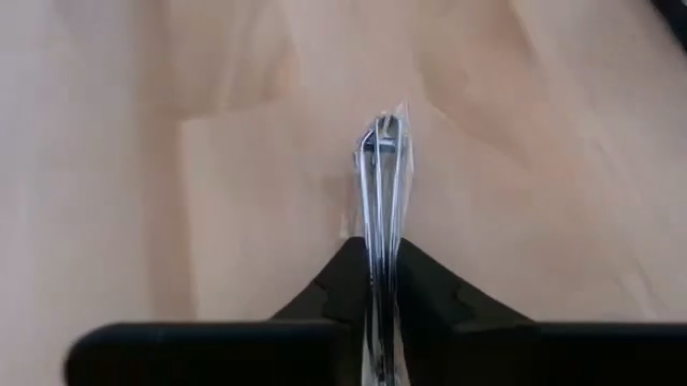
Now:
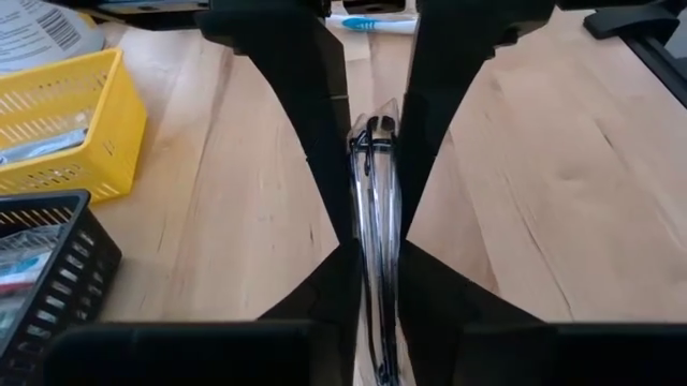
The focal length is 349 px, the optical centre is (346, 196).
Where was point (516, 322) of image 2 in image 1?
on the gripper
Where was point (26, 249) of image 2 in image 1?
out of view
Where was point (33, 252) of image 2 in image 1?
out of view
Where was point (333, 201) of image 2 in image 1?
moved
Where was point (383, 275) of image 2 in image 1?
moved
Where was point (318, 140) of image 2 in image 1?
moved
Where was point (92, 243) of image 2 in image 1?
out of view
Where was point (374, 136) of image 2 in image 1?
moved
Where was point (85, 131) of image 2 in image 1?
out of view
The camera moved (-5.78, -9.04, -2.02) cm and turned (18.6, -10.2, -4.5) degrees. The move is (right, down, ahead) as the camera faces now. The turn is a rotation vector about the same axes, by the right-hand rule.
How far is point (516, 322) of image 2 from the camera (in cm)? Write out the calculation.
Same point in image 1: it moves with the camera, so can't triangulate
Estimated depth: about 5.7 cm
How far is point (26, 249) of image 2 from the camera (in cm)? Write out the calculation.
Same point in image 1: out of view, so can't triangulate
Estimated depth: about 20.1 cm
